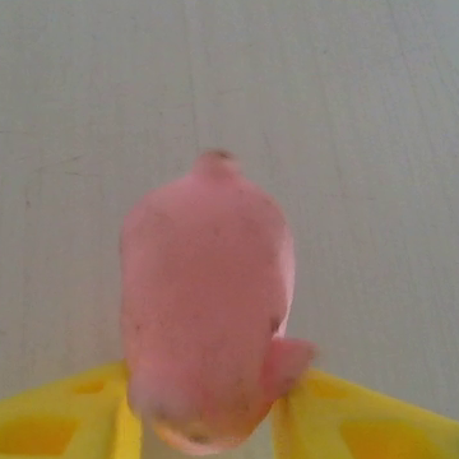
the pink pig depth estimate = 3in.
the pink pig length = 2in.
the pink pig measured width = 1in.
